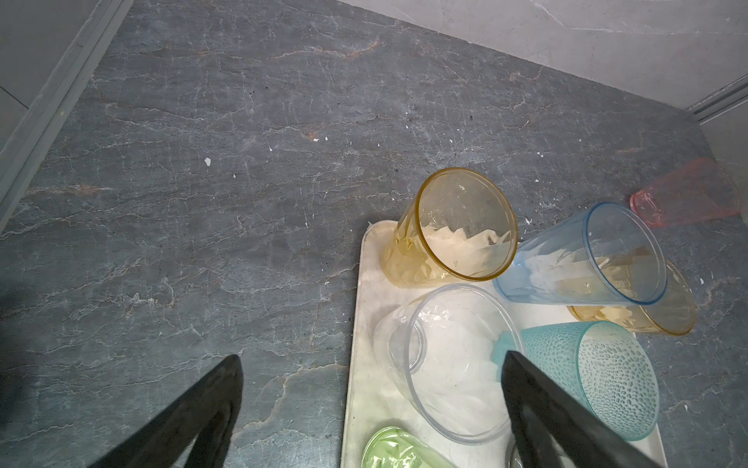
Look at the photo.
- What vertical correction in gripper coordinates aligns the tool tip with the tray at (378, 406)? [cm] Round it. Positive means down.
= 19
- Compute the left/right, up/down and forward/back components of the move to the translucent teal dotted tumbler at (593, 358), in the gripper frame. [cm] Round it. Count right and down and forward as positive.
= 18, 10, 8
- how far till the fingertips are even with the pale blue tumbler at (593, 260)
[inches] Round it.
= 4
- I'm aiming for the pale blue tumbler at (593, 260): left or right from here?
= right
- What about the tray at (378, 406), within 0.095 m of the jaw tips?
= no
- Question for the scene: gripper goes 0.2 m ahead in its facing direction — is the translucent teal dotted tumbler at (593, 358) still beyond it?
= no
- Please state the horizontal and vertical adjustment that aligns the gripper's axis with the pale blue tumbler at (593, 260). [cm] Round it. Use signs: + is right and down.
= 18, 3
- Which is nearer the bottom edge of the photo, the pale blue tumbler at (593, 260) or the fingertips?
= the fingertips
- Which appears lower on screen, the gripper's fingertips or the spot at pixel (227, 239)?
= the gripper's fingertips
